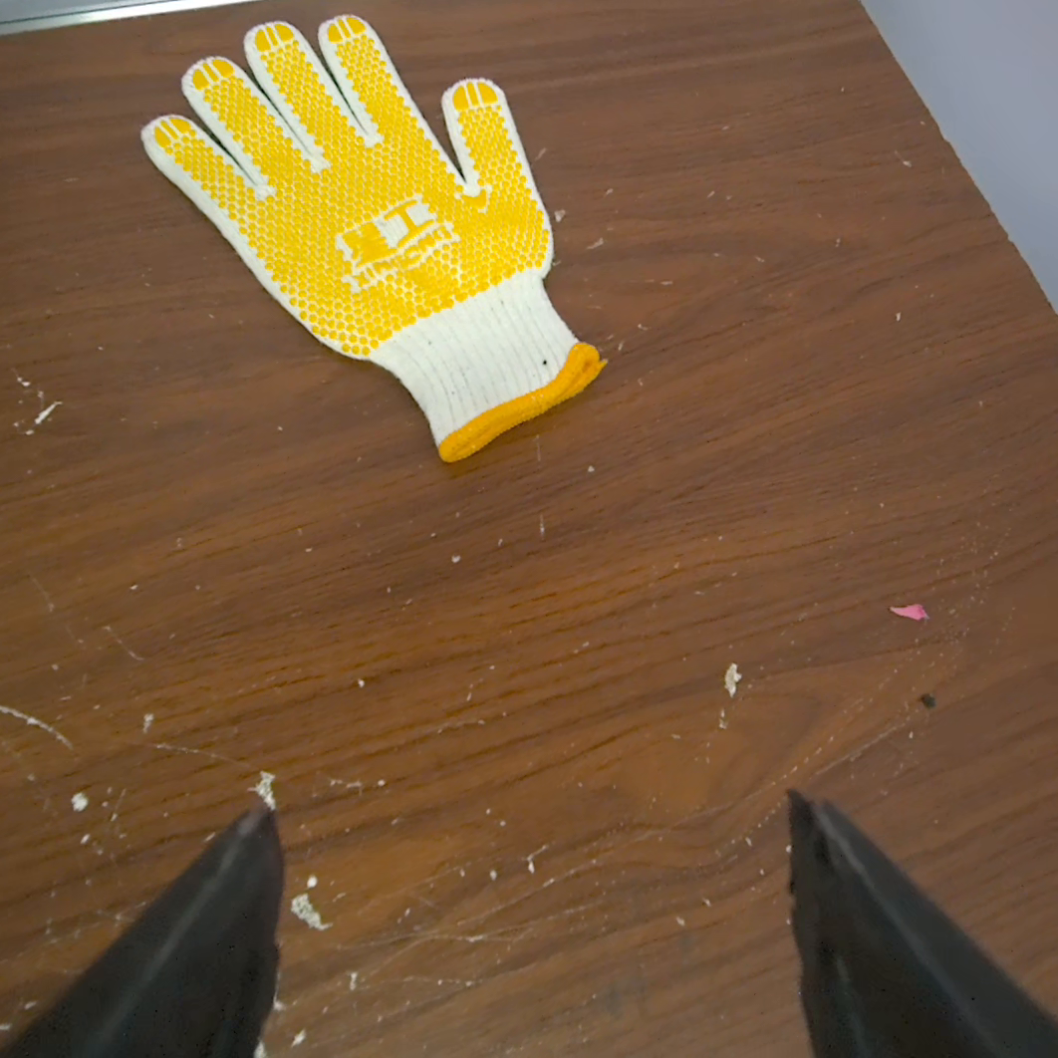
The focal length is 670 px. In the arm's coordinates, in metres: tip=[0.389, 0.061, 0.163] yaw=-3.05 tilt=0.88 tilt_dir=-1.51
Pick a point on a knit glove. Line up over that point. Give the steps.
Knit glove: pixel (360, 217)
Spot straight below the gripper: (503, 812)
Error right in the picture ≈ -0.067 m
Error up in the picture ≈ 0.219 m
Picture right, in the arm's axes = (cos(yaw), sin(yaw)) = (cos(-3.05), sin(-3.05)) = (-0.996, -0.091)
Picture up, in the arm's axes = (-sin(yaw), cos(yaw)) = (0.091, -0.996)
Move = error right × picture right + error up × picture up = -0.067 × (-0.996, -0.091) + 0.219 × (0.091, -0.996) = (0.087, -0.212) m
Goal = tip + move = (0.389, 0.061) + (0.087, -0.212) = (0.476, -0.151) m
Length of the move = √(0.087² + (-0.212)²) = 0.229 m
Lined up already (within 0.02 m)? 0.229 ≥ 0.02, so no
